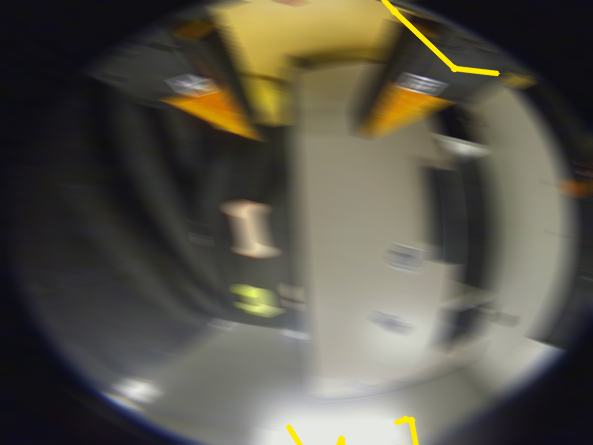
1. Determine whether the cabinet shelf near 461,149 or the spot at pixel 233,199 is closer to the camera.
cabinet shelf near 461,149
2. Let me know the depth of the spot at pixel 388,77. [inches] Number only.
2.5
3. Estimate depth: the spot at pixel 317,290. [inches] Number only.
11.9
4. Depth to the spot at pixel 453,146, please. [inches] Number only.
13.6
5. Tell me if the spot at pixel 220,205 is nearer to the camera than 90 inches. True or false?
True.
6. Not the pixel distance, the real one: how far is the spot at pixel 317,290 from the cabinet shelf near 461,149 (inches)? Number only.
20.9
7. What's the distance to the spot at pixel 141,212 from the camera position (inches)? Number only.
23.6
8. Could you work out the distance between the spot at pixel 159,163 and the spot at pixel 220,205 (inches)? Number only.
15.8
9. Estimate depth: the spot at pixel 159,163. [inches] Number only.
25.8
